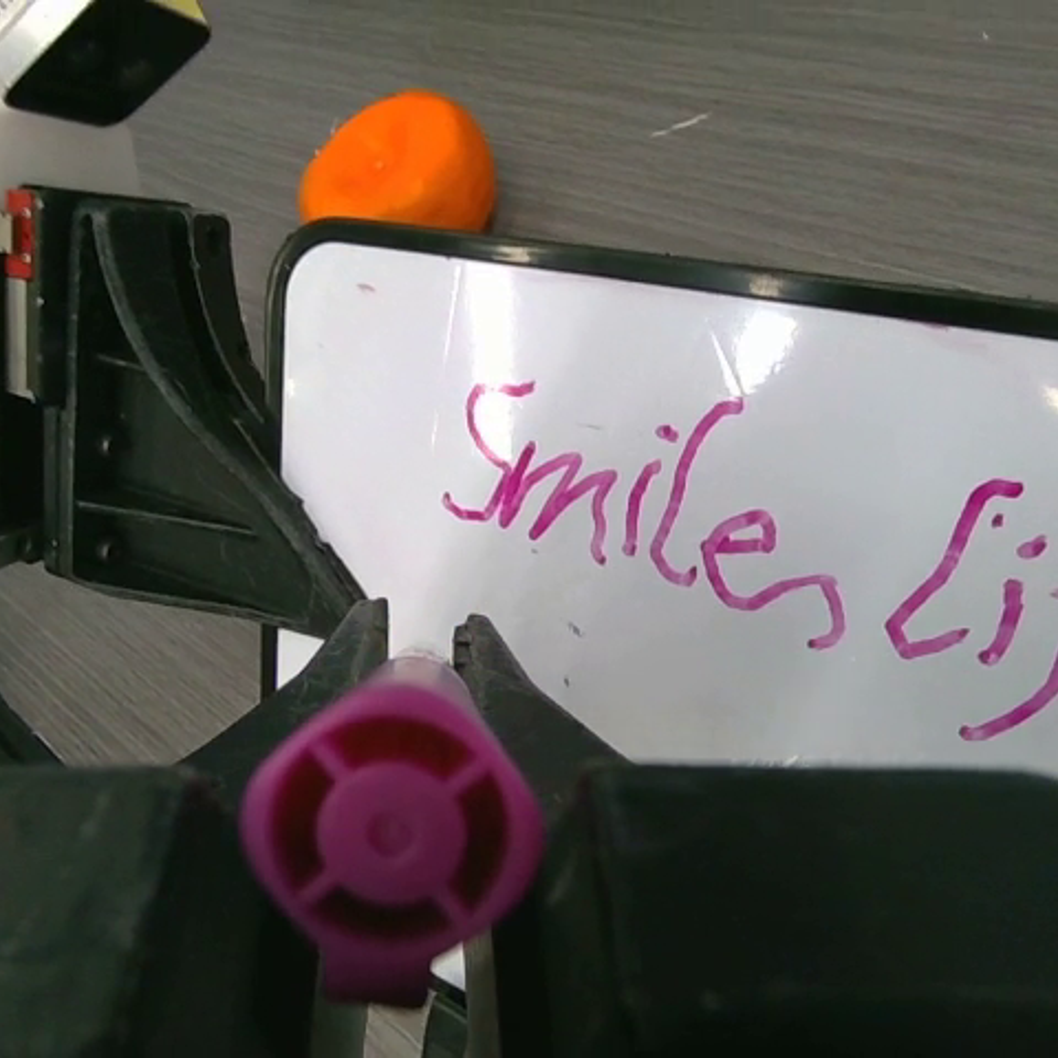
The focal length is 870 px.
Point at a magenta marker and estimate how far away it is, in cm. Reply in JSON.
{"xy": [391, 816], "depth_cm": 5.1}
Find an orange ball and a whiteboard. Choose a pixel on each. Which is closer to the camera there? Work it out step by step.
Orange ball: at (411, 159), depth ≈ 34.4 cm
Whiteboard: at (772, 527), depth ≈ 16.7 cm
Depths: 16.7 < 34.4
Answer: whiteboard
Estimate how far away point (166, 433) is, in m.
0.223
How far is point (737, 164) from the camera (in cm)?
34.5
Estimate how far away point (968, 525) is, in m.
0.149
